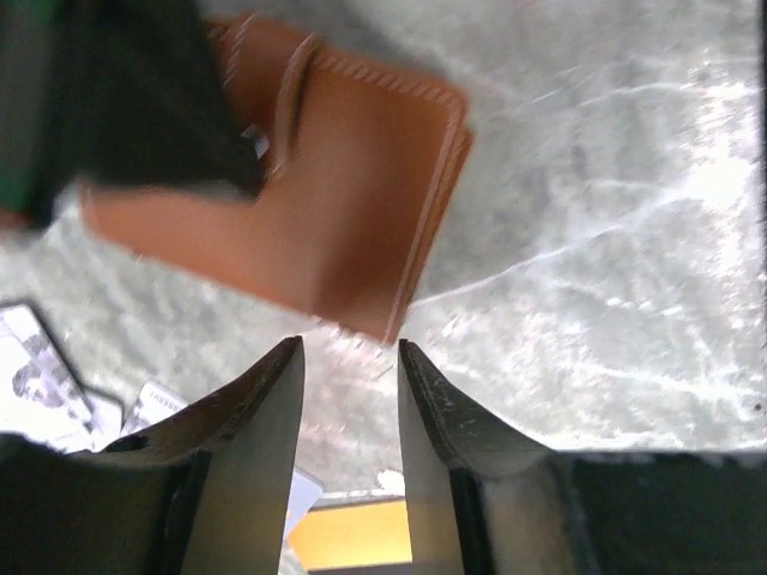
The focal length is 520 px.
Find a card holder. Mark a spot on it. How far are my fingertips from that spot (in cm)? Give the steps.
Where the fingertips would meet: at (350, 351), depth ≈ 14.9 cm
Card holder: at (321, 248), depth ≈ 14.9 cm
Forward = object depth − fingertip depth = 14.9 − 14.9 = 0.0 cm
Right of the fingertips ≈ -0.8 cm
Down from the fingertips ≈ -3.0 cm
Total distance = √(forward² + right² + down²) = √(0.0² + (-0.8)² + (-3.0)²) = 3.1 cm
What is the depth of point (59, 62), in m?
0.064
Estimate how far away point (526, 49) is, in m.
0.129
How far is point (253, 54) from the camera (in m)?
0.130
